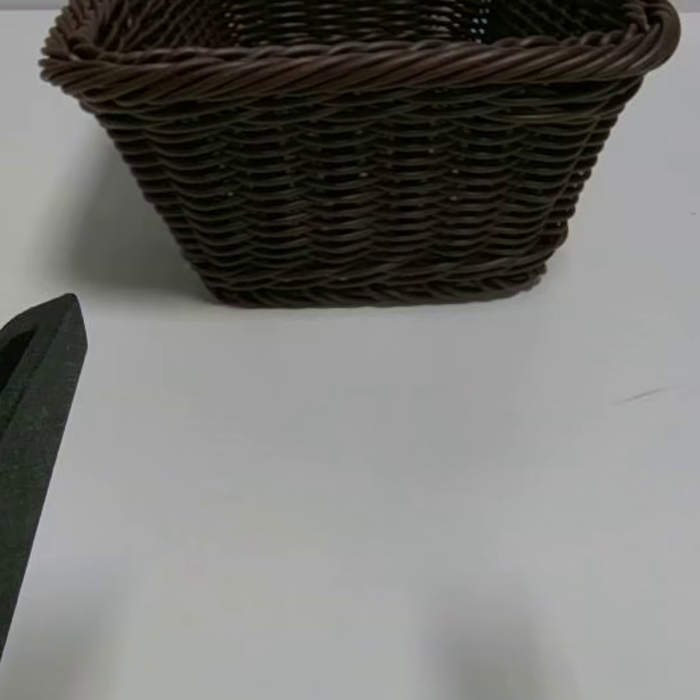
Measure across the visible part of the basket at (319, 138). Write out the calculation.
Physical size ≈ 16.9 cm
Edge pixels: (65, 90), (635, 90)
Size in pixels = 635 − 65 = 570 px
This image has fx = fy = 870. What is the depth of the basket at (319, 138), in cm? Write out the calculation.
Distance from the camera = focal length × physical size ÷ size in pixels = 870 × 16.9 ÷ 570 = 25.8 cm
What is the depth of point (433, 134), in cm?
26.6
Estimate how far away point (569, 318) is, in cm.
32.8
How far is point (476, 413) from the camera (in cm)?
28.6
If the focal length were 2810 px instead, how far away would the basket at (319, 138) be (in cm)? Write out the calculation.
Distance from the camera = focal length × physical size ÷ size in pixels = 2810 × 16.9 ÷ 570 = 83.3 cm
